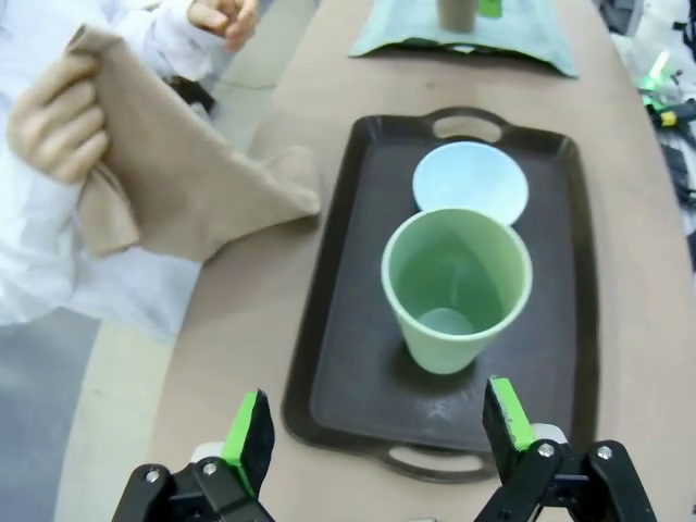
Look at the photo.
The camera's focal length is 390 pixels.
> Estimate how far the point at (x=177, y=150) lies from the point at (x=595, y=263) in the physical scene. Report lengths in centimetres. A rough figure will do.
The distance is about 41 cm.
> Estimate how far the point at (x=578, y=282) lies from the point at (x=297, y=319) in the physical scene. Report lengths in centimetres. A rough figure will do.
The distance is about 29 cm.
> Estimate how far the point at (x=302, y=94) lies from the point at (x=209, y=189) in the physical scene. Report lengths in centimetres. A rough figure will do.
The distance is about 28 cm.
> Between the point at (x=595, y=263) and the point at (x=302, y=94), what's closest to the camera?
The closer one is the point at (x=595, y=263).
